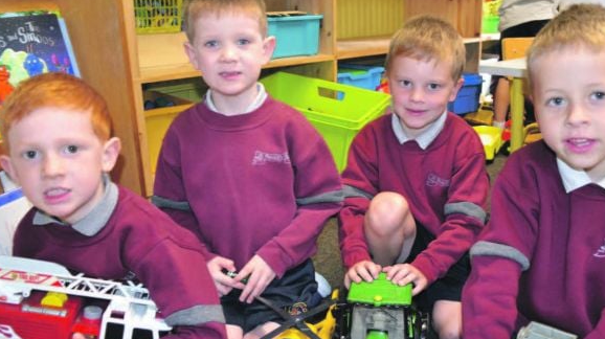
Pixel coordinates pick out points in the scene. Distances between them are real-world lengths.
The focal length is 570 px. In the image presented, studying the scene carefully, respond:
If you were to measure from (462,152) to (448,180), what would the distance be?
0.24ft

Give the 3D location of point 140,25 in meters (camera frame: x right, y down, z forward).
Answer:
(-0.65, -0.58, 2.35)

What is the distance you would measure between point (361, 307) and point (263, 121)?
0.45m

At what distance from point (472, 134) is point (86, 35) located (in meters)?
1.17

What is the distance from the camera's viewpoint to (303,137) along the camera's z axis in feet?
4.09

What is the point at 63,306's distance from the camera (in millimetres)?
967

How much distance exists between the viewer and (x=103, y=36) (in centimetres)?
174

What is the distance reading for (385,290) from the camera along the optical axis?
3.51 ft

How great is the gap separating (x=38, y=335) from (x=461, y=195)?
34.9 inches

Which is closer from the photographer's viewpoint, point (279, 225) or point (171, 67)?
point (279, 225)

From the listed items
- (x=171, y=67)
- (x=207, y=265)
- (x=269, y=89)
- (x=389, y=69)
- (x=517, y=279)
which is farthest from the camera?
(x=269, y=89)

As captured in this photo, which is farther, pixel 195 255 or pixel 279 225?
pixel 279 225

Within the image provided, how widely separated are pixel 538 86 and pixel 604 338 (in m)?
0.41

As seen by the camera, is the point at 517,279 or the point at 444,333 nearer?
the point at 517,279

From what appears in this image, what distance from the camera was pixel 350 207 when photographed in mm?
1361

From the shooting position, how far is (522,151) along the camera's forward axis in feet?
3.31

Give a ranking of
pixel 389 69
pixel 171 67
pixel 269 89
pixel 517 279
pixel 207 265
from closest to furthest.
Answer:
pixel 517 279 < pixel 207 265 < pixel 389 69 < pixel 171 67 < pixel 269 89

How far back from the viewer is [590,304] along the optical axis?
0.94m

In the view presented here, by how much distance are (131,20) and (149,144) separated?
0.50m

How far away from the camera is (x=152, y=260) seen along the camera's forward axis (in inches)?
37.7

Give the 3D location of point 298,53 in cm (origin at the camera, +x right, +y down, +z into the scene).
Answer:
(-1, -48, 238)

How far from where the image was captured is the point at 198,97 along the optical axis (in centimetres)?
262

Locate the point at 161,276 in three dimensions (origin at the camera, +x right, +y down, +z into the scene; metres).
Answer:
(-0.23, 0.18, 0.95)
